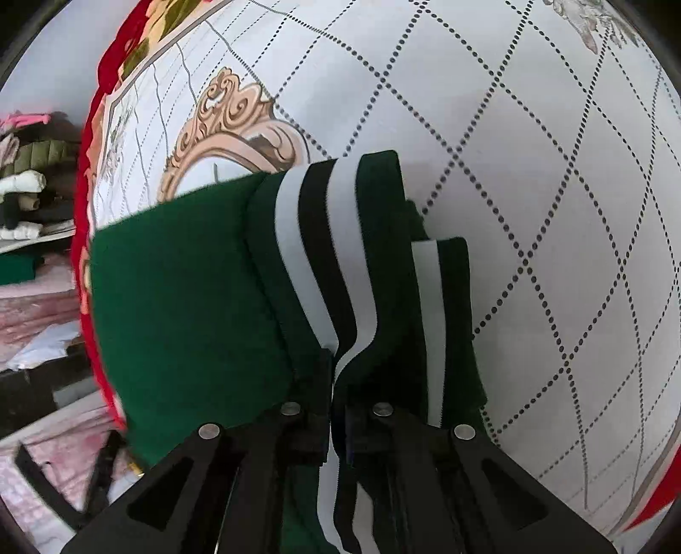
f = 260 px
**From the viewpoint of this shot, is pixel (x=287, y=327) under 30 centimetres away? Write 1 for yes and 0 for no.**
1

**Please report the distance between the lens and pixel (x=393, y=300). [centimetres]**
9.5 centimetres

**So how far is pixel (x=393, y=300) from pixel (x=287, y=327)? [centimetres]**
5.0 centimetres

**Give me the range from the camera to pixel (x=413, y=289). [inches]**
3.6 inches

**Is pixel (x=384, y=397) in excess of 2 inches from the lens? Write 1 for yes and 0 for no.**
1

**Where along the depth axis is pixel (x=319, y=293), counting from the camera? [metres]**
0.106 metres

